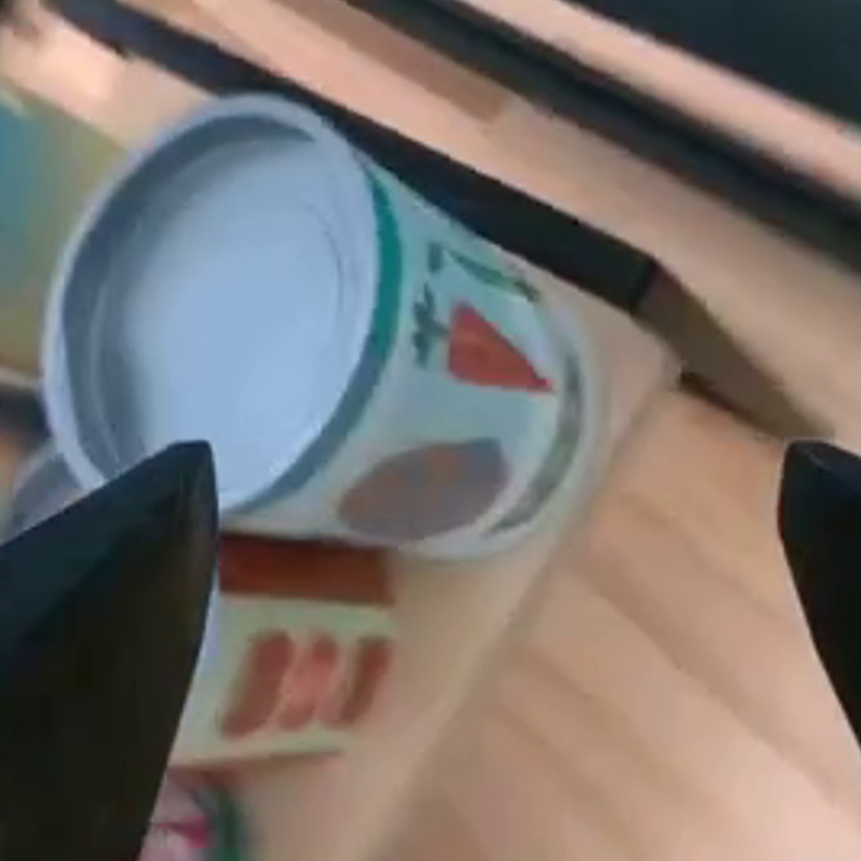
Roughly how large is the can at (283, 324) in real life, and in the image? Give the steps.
True size ~ 10.6 cm
Endpoints: (74, 241), (593, 447)
Size in pixels = sqrt((593 - 74)**2 + (447 - 241)**2) = 558 px
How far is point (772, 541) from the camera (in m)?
0.33
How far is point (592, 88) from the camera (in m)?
0.41
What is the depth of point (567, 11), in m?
0.42
